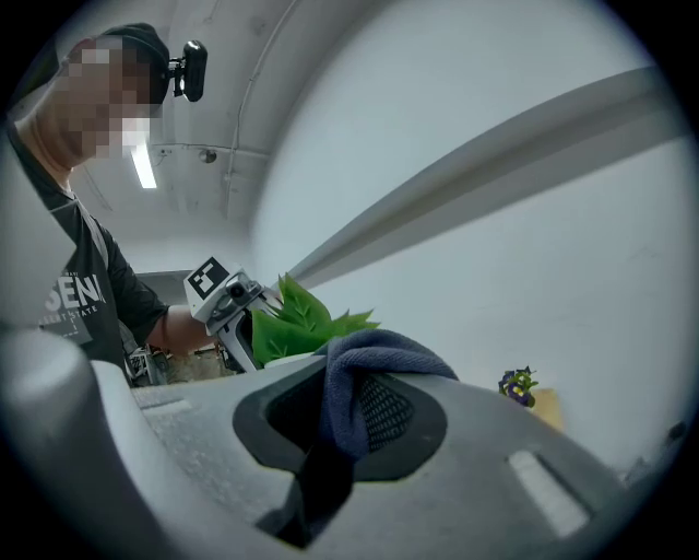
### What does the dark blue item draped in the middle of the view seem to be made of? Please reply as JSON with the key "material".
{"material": "fabric"}

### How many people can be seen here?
There is one person in view.

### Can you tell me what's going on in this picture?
A fisheye view shows a person in a cap and dark T-shirt, with a device mounted on the head, holding a white gripper-like tool beside a leafy green plant, with a navy cloth in front and purple flowers off to the right.

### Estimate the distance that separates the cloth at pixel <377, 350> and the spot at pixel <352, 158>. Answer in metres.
0.752 m

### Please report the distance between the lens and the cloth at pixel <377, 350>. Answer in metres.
0.080 m

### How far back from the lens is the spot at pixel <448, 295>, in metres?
0.521 m

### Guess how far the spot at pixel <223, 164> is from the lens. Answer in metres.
1.652 m

